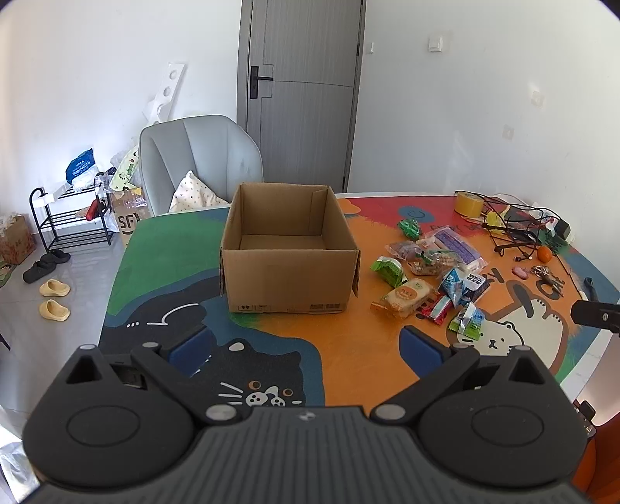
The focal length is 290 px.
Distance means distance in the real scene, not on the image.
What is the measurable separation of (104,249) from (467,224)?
6.818 ft

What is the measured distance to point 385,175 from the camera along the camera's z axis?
5.567 ft

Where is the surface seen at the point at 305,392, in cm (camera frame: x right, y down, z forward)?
(0.0, 13.3, 26.8)

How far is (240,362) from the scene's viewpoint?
0.292 m

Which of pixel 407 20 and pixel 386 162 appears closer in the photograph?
pixel 407 20

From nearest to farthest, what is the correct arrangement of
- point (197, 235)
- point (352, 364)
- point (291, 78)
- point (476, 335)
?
1. point (352, 364)
2. point (476, 335)
3. point (197, 235)
4. point (291, 78)

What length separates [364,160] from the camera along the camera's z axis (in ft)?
6.298

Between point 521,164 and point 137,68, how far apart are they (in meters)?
2.085

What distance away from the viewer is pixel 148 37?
46.79 inches

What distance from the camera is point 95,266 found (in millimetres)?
1508

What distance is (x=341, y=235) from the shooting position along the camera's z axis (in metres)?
0.376

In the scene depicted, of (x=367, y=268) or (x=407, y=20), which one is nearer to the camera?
(x=367, y=268)

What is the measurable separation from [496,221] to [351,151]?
1.644m

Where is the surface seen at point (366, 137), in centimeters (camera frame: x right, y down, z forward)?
(41.8, -83.7, 183.5)

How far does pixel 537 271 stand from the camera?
469 mm

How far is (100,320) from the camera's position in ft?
3.835

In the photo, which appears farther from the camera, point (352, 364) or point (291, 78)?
point (291, 78)

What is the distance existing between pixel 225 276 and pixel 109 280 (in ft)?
5.082

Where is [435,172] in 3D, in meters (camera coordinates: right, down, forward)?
(0.631, -0.423, 1.256)

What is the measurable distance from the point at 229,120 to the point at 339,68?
122.1 centimetres

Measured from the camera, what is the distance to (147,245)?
46.5 cm

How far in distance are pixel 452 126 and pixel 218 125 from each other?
0.999m

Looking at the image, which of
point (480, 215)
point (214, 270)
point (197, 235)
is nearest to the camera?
point (214, 270)
